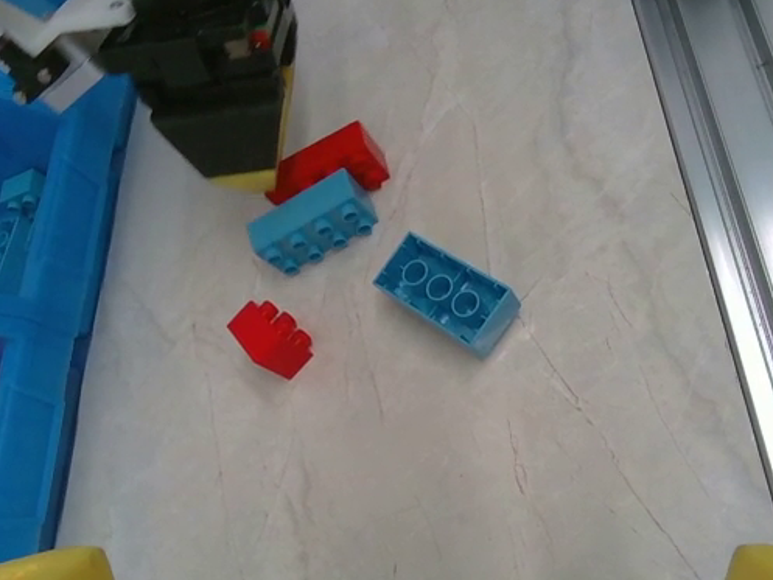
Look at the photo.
**Question:** Suppose the stray red lego located at <269, 335> gets flicked horizontally so it crosses the whole picture before leaving. Does it go right or left?
**Answer:** right

**Question:** A horizontal line sweeps down the photo from the top edge. Which of the stray red lego located at <269, 335> or the light blue brick located at <318, 221> does it touch first?
**Answer:** the light blue brick

